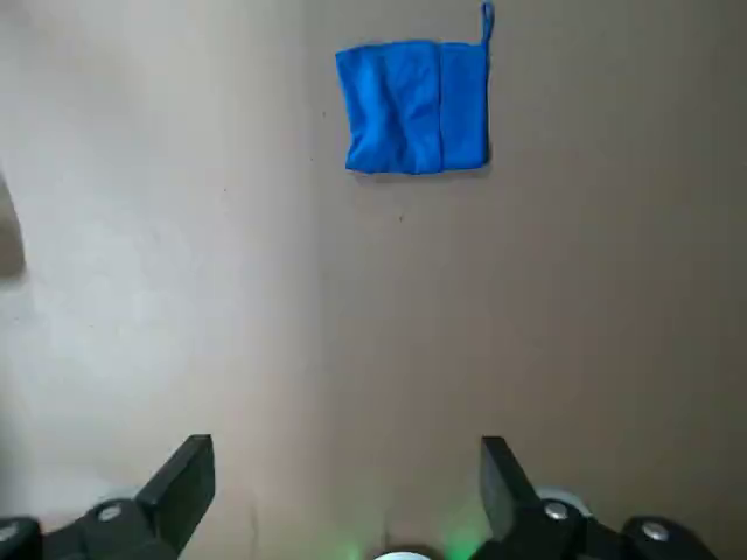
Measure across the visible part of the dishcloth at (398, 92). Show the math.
Real size ≈ 16.8 cm
Edge pixels: (345, 98), (486, 84)
Size in the image = √((486 - 345)² + (98 - 84)²) = 142 px
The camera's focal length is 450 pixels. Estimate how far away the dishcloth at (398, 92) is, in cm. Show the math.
Distance from the camera = focal length · real size / size in the image = 450 · 16.8 / 142 = 53.2 cm
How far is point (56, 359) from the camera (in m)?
0.63
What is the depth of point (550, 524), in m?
0.09
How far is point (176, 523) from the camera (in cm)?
11.5
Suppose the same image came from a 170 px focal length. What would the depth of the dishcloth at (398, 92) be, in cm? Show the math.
Distance from the camera = focal length · real size / size in the image = 170 · 16.8 / 142 = 20.1 cm
